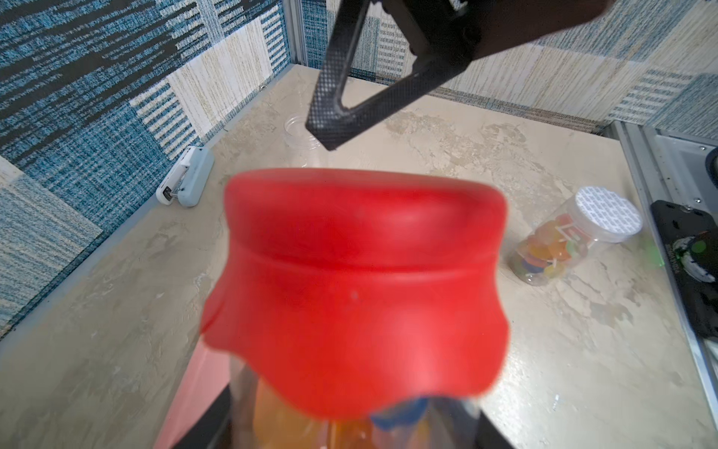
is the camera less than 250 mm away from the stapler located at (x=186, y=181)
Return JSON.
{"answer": false}
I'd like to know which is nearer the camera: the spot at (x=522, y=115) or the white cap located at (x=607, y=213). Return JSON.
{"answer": "white cap located at (x=607, y=213)"}
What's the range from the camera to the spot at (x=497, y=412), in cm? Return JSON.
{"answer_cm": 24.6}
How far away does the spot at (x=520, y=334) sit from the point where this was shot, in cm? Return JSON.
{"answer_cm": 28.4}
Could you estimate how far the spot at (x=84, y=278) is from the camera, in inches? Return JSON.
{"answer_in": 12.5}
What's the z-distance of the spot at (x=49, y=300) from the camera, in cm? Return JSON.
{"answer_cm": 31.5}
